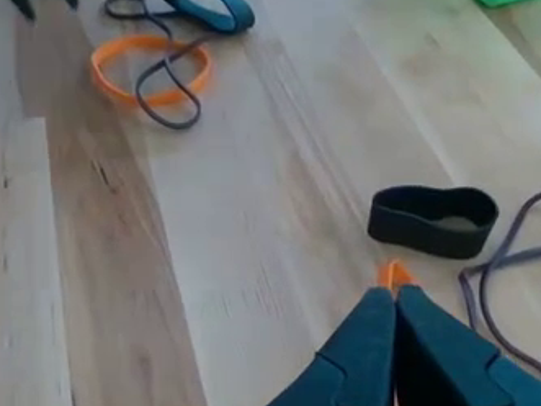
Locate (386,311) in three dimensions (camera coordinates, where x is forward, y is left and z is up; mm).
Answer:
(87, -20, -18)

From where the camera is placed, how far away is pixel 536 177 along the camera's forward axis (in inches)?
9.75

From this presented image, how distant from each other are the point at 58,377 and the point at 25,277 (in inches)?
1.87

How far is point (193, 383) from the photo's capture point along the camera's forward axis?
0.649 ft

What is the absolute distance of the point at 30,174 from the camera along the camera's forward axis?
26.4 cm

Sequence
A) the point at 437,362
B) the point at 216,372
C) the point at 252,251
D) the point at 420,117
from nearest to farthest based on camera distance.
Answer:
the point at 437,362 < the point at 216,372 < the point at 252,251 < the point at 420,117

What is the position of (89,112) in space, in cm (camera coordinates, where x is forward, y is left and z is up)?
(28.8, 9.0, 4.6)

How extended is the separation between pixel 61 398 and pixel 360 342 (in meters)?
0.157

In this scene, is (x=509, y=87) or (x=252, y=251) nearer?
(x=252, y=251)

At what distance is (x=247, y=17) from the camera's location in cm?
31.8

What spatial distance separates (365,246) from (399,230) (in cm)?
1.7

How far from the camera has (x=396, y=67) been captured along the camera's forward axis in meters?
0.301

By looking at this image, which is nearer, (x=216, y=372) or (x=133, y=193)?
(x=216, y=372)

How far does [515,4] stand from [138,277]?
0.293 m

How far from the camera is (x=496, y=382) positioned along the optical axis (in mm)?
62

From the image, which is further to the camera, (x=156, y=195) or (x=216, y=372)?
(x=156, y=195)

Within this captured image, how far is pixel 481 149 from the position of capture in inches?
10.24

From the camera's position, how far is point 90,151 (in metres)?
0.271

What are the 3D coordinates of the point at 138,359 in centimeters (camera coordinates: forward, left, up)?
(20.5, 4.8, -5.8)

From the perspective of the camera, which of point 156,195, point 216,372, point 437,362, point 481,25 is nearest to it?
point 437,362

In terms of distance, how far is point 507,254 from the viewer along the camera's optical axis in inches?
8.73

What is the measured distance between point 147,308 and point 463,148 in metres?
0.167

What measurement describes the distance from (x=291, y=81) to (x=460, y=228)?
0.427 feet
